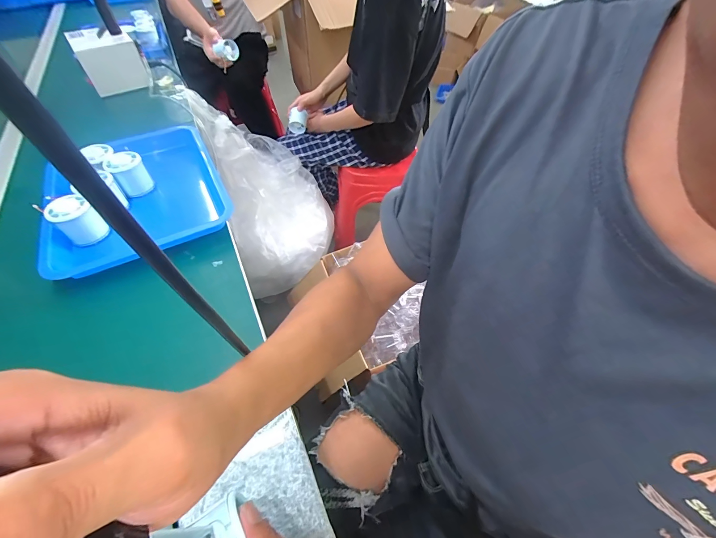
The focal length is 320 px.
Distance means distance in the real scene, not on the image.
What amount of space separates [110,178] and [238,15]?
3.973 feet

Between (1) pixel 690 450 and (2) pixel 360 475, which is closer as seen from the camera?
(1) pixel 690 450

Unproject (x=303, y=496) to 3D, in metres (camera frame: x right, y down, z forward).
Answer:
(-0.051, 0.211, 0.296)

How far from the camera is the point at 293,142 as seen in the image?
1086 mm

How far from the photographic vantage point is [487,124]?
223mm

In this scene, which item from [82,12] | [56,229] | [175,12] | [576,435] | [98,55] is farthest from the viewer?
[82,12]

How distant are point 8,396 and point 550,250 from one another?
257 mm

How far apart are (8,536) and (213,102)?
1815 mm

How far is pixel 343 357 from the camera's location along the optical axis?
0.984ft

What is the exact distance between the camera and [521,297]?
0.23 m

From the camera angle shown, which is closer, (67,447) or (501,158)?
(67,447)

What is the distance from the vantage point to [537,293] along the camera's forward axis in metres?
0.22

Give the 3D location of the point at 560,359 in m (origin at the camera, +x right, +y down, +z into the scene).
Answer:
(0.135, 0.060, 0.214)

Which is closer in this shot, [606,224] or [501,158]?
[606,224]

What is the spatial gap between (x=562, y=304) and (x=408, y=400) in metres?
0.32

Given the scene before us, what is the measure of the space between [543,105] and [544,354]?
16.5cm

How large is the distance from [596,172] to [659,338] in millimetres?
92

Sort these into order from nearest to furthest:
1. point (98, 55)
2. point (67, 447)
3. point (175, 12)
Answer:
point (67, 447) < point (98, 55) < point (175, 12)

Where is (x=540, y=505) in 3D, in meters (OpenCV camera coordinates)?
(0.152, 0.197, 0.265)

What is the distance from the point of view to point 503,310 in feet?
0.80

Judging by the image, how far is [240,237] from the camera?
0.93 m

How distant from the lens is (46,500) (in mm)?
75

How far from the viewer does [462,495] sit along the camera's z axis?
388mm
